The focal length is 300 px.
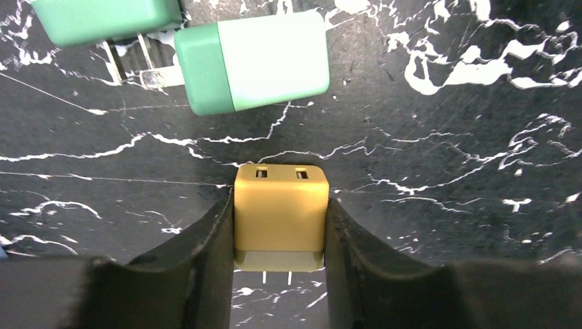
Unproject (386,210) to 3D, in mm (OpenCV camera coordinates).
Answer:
(55, 24, 162)

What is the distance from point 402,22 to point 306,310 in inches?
6.54

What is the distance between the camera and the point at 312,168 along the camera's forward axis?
139 mm

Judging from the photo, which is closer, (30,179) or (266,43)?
(266,43)

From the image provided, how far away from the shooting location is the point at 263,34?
8.7 cm

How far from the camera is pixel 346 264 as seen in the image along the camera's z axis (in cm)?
8.4

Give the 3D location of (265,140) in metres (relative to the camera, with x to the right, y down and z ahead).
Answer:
(-0.009, -0.013, 0.141)

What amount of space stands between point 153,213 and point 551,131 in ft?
0.690

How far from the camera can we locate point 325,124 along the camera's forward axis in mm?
141

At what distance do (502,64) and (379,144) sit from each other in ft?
0.222

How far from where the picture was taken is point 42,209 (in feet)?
0.471

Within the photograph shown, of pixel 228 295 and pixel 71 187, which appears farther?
pixel 71 187

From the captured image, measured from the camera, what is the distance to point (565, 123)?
152 millimetres

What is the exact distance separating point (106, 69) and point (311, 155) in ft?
0.321

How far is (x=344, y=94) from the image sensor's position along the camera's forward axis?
136 mm

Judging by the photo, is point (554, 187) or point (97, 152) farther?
point (554, 187)

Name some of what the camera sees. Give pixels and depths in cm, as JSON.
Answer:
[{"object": "yellow plug block", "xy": [279, 209], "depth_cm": 12.5}, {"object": "black marble table", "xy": [447, 172], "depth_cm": 15.6}]

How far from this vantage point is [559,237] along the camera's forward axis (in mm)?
181
